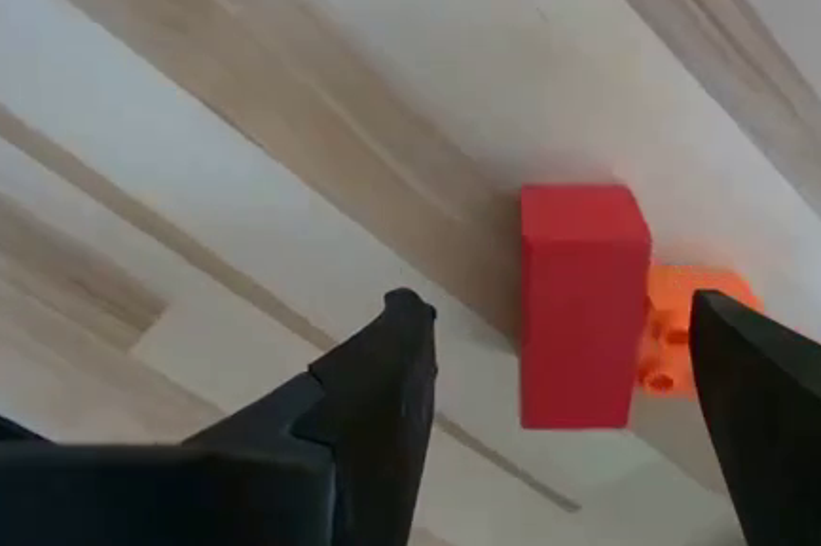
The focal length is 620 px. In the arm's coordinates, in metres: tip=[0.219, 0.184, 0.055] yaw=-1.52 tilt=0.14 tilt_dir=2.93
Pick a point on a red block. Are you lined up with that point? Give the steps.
Red block: at (586, 234)
Where the gripper would land: (555, 229)
Gap right in the picture ≈ 0.007 m
Gap up in the picture ≈ -0.001 m
Picture right, in the arm's axes = (cos(yaw), sin(yaw)) = (cos(-1.52), sin(-1.52)) = (0.051, -0.999)
Picture up, in the arm's axes = (-sin(yaw), cos(yaw)) = (0.999, 0.051)
Move = gap right × picture right + gap up × picture up = 0.007 × (0.051, -0.999) + (-0.001) × (0.999, 0.051) = (-0.001, -0.007) m
Target = tip + move = (0.219, 0.184) + (-0.001, -0.007) = (0.218, 0.177) m
Length of the move = √((-0.001)² + (-0.007)²) = 0.007 m
Lined up (within 0.02 m)? 0.007 < 0.02, so yes
